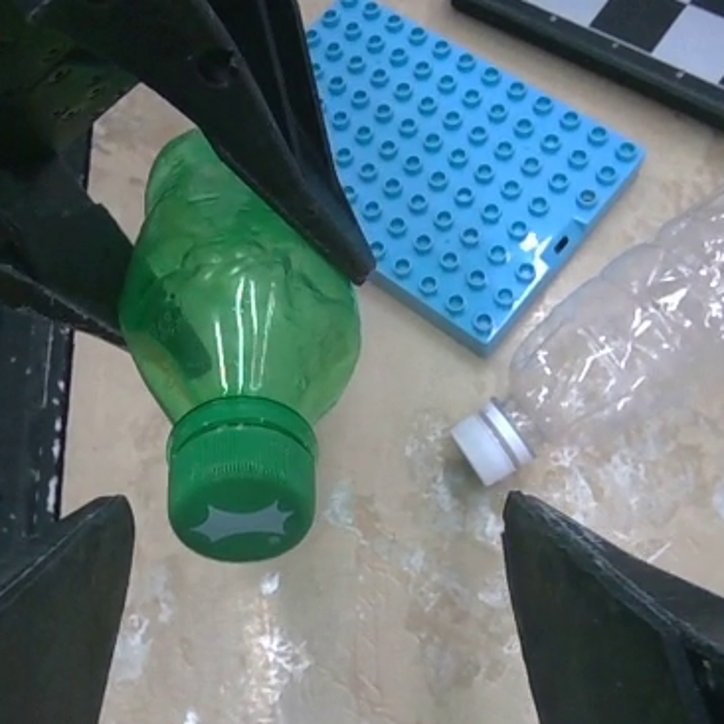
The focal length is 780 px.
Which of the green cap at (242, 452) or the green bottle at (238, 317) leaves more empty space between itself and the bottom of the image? the green bottle
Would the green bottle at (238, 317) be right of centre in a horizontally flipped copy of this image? yes
